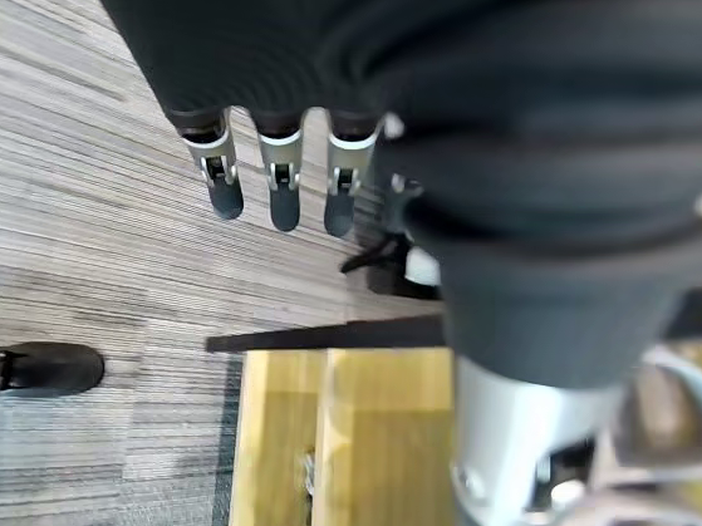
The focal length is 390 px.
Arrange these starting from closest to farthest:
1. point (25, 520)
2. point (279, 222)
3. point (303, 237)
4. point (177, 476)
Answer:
point (279, 222) → point (25, 520) → point (177, 476) → point (303, 237)

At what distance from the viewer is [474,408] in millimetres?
66

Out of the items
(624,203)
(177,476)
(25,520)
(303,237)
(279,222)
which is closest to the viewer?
(624,203)

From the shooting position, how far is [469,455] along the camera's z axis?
0.070 m

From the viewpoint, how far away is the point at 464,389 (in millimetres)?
68

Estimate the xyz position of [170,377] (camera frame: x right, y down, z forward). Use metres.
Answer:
(-0.261, 0.166, 0.550)

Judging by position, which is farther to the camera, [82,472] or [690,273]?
[82,472]

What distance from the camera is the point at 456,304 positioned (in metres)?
0.064

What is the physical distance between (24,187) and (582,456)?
2.085ft

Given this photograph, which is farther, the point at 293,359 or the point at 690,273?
the point at 293,359

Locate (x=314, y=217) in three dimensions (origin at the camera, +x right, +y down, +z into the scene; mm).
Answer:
(-70, -86, 757)

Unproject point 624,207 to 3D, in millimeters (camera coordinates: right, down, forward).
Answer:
(33, -7, 49)

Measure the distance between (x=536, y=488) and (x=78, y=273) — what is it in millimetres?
593

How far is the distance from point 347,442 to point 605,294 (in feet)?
1.216

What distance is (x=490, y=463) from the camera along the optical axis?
2.58 inches

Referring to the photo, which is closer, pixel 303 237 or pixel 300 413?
pixel 300 413

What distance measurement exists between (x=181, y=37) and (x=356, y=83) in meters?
0.029

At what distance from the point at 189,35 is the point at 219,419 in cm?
60.9

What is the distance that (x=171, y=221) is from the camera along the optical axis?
0.592 m

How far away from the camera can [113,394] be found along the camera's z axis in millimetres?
506

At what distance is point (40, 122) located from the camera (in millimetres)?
517

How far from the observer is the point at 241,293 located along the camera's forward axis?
0.637 metres

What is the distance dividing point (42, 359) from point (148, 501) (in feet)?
0.778
